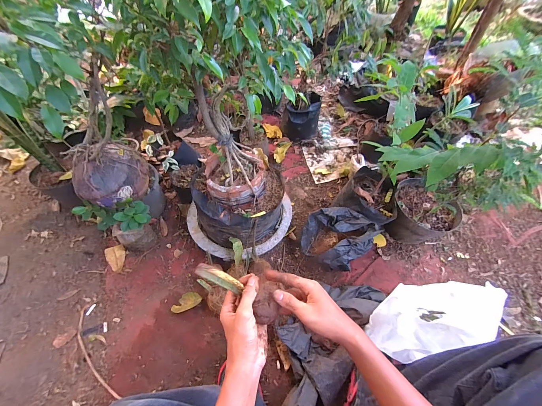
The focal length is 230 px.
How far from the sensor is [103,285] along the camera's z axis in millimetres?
785

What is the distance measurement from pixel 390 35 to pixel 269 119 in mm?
637

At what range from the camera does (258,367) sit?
33.8cm

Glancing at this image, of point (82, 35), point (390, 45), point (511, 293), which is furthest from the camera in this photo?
point (390, 45)

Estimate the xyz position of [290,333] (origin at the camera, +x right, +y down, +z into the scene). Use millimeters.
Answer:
(55, 359, 644)

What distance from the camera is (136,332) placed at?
0.710 m

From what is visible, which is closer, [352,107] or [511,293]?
[511,293]

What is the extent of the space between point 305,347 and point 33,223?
109.2cm

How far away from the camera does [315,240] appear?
0.779 metres

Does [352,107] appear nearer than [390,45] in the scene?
No

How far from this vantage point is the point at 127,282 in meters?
0.788

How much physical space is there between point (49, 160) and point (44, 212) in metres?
0.240

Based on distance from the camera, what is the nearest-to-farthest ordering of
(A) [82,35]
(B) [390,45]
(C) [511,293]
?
(A) [82,35] < (C) [511,293] < (B) [390,45]

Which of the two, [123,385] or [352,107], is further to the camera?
[352,107]

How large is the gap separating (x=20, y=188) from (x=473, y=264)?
5.992 feet

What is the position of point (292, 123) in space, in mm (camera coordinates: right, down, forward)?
(98, -372, 1089)

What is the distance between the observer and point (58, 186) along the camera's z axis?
0.865 m

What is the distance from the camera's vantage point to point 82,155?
660mm

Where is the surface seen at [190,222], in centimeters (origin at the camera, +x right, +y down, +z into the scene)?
(-28.2, 7.0, 81.6)

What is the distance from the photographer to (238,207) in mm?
695

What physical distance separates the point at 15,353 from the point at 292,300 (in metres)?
0.877

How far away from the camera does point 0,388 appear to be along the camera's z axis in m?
0.633

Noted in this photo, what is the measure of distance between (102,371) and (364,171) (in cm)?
100.8
